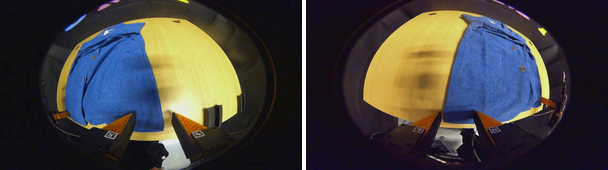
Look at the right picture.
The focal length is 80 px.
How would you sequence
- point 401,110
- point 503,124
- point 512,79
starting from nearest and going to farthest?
point 503,124
point 401,110
point 512,79

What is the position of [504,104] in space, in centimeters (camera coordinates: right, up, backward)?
(12.1, -5.1, -15.8)

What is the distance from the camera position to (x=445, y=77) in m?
0.165

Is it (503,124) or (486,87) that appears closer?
(503,124)

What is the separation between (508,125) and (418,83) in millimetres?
191

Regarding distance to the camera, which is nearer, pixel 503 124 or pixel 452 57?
pixel 503 124

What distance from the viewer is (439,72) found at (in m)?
0.165

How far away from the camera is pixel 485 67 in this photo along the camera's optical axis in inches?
6.70

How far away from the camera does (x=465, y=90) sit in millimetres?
159

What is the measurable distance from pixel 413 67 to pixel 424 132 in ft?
0.531

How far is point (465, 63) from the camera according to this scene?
16.9 centimetres

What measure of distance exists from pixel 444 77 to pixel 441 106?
0.245 feet

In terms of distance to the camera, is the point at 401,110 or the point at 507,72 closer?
the point at 401,110

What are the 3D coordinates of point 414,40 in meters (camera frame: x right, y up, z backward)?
(-0.139, 0.174, -0.173)

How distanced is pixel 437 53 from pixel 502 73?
182 millimetres

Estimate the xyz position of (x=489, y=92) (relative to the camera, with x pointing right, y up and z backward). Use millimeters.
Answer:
(74, -14, -161)

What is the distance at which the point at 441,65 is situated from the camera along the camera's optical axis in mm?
168

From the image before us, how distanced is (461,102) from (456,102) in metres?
0.012

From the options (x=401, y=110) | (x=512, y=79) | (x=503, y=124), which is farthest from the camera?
(x=512, y=79)

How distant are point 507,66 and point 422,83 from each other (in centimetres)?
23.2

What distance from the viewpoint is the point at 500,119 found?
6.10 inches

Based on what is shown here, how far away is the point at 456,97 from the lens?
15.5 cm

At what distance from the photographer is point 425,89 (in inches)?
6.16
